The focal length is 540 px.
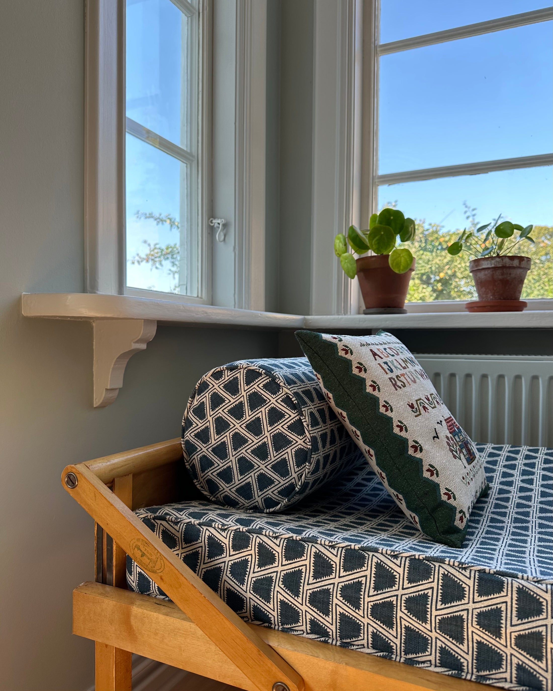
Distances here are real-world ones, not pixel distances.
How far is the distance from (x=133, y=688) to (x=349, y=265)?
1279 mm

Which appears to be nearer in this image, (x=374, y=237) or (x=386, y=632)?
(x=386, y=632)

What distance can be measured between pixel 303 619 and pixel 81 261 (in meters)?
0.79

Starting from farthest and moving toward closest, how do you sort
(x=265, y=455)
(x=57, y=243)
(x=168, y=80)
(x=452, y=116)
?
(x=452, y=116) → (x=168, y=80) → (x=57, y=243) → (x=265, y=455)

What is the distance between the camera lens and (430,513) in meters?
0.80

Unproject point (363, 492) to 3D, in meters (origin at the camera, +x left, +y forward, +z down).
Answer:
(-0.17, 1.06, 0.29)

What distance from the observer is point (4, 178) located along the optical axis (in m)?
0.95

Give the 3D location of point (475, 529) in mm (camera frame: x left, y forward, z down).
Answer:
(-317, 853, 292)

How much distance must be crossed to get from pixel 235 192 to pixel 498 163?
35.6 inches

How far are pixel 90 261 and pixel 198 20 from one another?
3.44ft

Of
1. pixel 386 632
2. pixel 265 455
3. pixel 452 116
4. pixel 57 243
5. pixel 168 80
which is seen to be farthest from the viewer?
pixel 452 116

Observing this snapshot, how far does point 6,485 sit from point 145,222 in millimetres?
778

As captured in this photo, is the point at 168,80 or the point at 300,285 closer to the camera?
the point at 168,80

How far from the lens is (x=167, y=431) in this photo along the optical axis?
139cm

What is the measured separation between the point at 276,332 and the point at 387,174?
0.72 meters

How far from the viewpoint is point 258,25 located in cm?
180

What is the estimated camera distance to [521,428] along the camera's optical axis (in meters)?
1.59

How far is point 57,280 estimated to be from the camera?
1045 millimetres

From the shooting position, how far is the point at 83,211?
1.12 meters

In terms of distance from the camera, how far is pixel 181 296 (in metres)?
1.60

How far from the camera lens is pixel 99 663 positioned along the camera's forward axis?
0.85m

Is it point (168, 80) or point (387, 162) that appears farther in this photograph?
point (387, 162)

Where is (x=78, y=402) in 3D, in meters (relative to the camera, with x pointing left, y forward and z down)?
(0.40, 1.10, 0.12)
